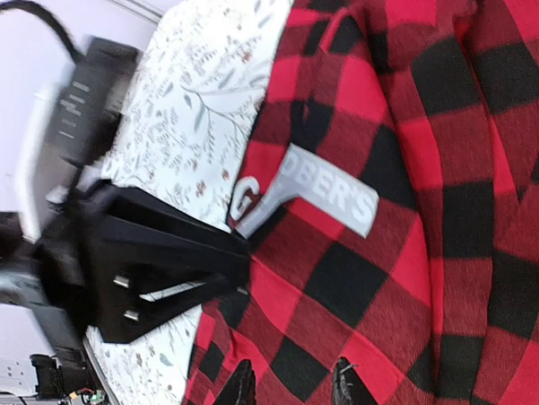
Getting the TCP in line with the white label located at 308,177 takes 1.2 cm to the right and 2.5 cm up.
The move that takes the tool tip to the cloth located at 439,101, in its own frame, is 7.9 cm to the right, 8.1 cm up and 9.0 cm forward.
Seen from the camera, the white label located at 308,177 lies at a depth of 19.5 cm.
